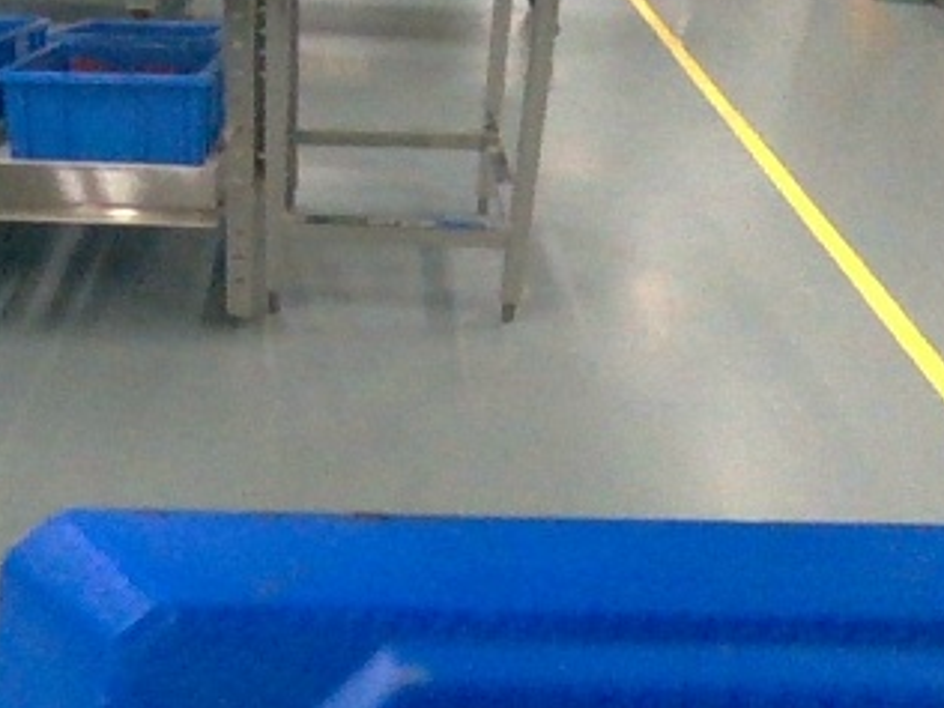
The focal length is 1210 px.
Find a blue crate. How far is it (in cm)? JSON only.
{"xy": [106, 97], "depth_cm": 202.5}
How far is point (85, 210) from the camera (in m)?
2.075
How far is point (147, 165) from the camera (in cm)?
205.7
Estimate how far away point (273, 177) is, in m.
2.279
